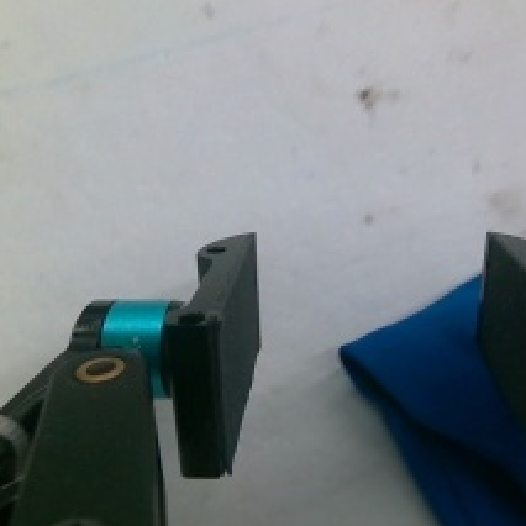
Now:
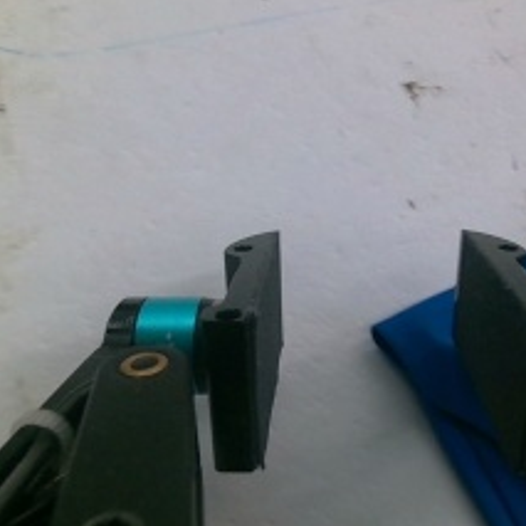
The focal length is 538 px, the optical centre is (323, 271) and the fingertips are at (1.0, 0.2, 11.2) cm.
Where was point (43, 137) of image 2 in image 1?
out of view
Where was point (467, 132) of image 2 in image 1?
[425, 138]
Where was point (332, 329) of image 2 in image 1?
[289, 358]
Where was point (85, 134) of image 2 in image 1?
[30, 175]
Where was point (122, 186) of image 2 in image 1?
[69, 226]
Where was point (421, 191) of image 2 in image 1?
[378, 205]
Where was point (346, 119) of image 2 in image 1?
[299, 136]
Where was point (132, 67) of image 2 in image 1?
[76, 100]
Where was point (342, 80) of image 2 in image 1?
[293, 94]
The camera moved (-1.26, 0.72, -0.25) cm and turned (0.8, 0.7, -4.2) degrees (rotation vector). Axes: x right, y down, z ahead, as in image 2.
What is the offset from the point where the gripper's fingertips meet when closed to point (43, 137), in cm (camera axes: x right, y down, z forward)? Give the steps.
Same point in image 1: out of view, so can't triangulate
Estimated depth ~ 13.1 cm
Right of the camera = (x - centre x) * depth / focal length = (43 - 323) * 13.1 / 538 = -6.8 cm
Down from the camera = (y - centre y) * depth / focal length = (137 - 271) * 13.1 / 538 = -3.3 cm
Offset = (right, down, depth) - fingertips = (-6.8, -3.3, 13.1) - (1.0, 0.2, 11.2) = (-7.8, -3.5, 1.9) cm
Is that point where the fingertips would close? no
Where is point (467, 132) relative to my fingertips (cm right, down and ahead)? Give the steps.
Same point in image 1: (425, 138)
Lens distortion: small
With the camera's turn undone = (425, 138) rotated by (-0.8, -0.7, 4.2) degrees = (427, 154)
Shift in x = 427 - 467 = -40 px
Pixels from centre = 427 - 323 = 104 px
Depth = (focal length * move right - pixels from centre * move ahead) / shift = (538 * (-1.26) - 104 * (-0.25)) / (-40) = (-677.88 - (-26)) / (-40) = -651.88 / (-40) = 16.3 cm
Right of the camera = (x - centre x) * depth / focal length = (467 - 323) * 16.3 / 538 = 4.4 cm
Down from the camera = (y - centre y) * depth / focal length = (132 - 271) * 16.3 / 538 = -4.2 cm
Offset = (right, down, depth) - fingertips = (4.4, -4.2, 16.3) - (1.0, 0.2, 11.2) = (3.4, -4.4, 5.1) cm
Is that point where the fingertips would close? no
